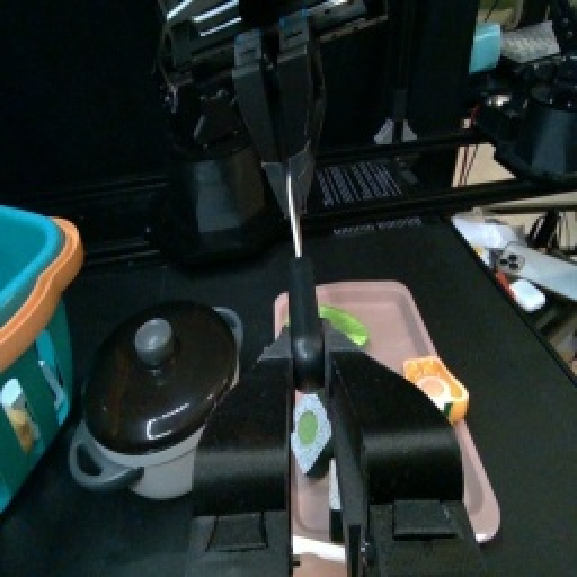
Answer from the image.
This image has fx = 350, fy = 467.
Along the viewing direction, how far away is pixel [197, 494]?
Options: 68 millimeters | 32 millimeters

68 millimeters

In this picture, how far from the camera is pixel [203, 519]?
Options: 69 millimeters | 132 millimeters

69 millimeters

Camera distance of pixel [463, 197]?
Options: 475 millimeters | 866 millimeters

475 millimeters

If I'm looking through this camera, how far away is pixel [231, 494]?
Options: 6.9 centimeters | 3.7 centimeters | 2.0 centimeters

6.9 centimeters

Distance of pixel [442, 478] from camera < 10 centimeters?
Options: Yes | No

Yes

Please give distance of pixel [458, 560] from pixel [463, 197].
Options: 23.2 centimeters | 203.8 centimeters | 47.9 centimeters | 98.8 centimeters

47.9 centimeters

